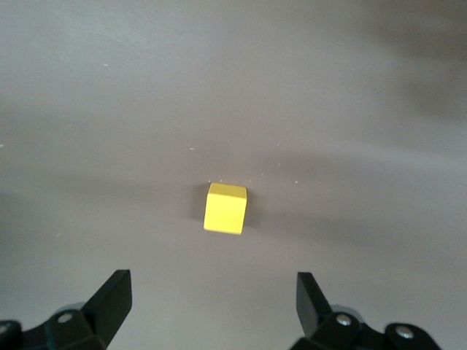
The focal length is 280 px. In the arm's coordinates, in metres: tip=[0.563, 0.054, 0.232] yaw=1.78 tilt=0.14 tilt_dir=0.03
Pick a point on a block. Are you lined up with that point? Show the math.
Block: pixel (226, 202)
Where the gripper would land: (229, 175)
Error right in the picture ≈ -0.003 m
Error up in the picture ≈ -0.023 m
Picture right, in the arm's axes = (cos(yaw), sin(yaw)) = (cos(1.78), sin(1.78)) = (-0.208, 0.978)
Picture up, in the arm's axes = (-sin(yaw), cos(yaw)) = (-0.978, -0.208)
Move = error right · picture right + error up · picture up = -0.003 · (-0.208, 0.978) + (-0.023) · (-0.978, -0.208) = (0.023, 0.002) m
Goal = tip + move = (0.563, 0.054) + (0.023, 0.002) = (0.586, 0.056) m
Length of the move = √(0.023² + 0.002²) = 0.023 m
Lined up (within 0.02 m)? 0.023 ≥ 0.02, so no
